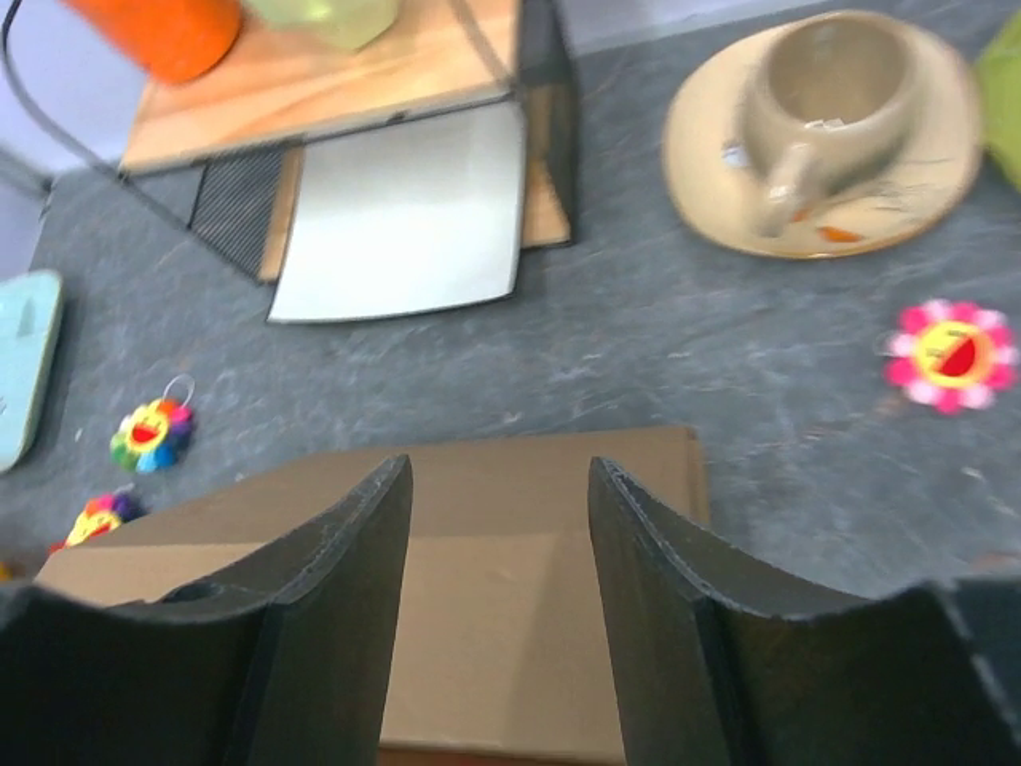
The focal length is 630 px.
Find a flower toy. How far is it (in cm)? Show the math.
Pixel: (951, 350)
Endpoints: (946, 414), (958, 303)
Apparent span = √((958 - 946)² + (414 - 303)²) = 112 px
Physical span ≈ 6.6 cm
Distance from the camera = focal length × physical span / apparent span = 630 × 6.6 / 112 = 37.1 cm
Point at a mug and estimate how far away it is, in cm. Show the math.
Pixel: (827, 107)
Endpoints: (775, 38), (862, 180)
Apparent span = √((862 - 775)² + (180 - 38)²) = 167 px
Physical span ≈ 10.0 cm
Distance from the camera = focal length × physical span / apparent span = 630 × 10.0 / 167 = 37.7 cm
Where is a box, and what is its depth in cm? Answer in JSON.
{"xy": [501, 658], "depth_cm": 17.3}
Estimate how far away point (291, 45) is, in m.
0.411
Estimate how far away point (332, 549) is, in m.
0.091
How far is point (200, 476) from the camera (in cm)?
53.1
